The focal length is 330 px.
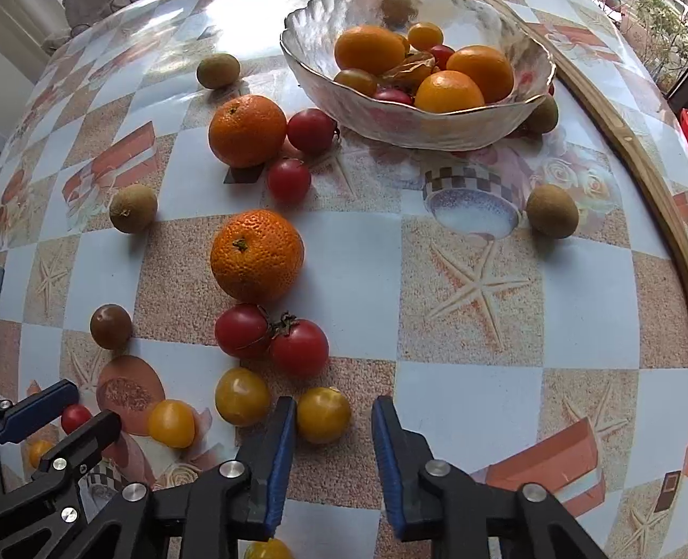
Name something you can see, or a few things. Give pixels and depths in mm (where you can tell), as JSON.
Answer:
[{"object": "yellow tomato", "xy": [323, 415], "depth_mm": 109}, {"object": "glass bowl", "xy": [528, 51]}]

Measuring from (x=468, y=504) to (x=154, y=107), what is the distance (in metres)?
0.273

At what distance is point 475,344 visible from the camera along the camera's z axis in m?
0.125

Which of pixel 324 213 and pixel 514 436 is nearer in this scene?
pixel 514 436

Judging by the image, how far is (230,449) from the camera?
123 mm

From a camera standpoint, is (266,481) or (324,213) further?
(324,213)

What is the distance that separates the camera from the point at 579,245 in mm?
132

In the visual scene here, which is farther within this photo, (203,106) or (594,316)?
(203,106)

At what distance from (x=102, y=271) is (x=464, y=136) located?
19.7 centimetres

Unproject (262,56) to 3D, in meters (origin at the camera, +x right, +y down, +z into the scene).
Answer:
(-0.054, -0.157, 0.185)

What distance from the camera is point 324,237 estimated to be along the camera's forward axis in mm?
143

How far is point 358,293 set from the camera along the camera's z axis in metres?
0.135

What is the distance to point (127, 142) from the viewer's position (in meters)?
0.179

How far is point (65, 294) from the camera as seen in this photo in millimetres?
154

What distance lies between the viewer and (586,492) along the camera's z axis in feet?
0.325

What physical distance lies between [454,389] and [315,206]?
100 mm

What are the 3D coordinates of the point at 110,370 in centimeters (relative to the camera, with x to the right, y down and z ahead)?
(-12.4, 4.4, 13.8)

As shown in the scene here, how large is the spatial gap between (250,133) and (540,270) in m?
0.142
